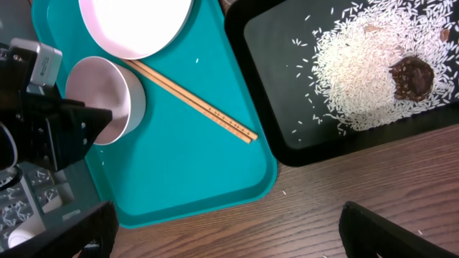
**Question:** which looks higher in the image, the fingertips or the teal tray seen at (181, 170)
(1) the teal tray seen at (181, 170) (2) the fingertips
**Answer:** 1

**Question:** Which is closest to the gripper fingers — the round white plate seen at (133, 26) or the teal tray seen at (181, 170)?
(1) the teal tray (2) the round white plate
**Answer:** 1

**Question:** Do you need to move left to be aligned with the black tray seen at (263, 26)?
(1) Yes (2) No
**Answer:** 2

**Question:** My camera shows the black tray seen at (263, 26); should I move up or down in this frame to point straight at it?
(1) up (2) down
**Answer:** 1

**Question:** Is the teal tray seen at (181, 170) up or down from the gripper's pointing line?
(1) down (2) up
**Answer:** 1

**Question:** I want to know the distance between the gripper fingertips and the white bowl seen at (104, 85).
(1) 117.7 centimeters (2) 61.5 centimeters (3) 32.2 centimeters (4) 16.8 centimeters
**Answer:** 3

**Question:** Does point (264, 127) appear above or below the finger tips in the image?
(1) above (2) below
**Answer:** 1

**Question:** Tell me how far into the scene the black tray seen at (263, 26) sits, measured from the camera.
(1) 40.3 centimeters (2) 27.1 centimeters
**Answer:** 2

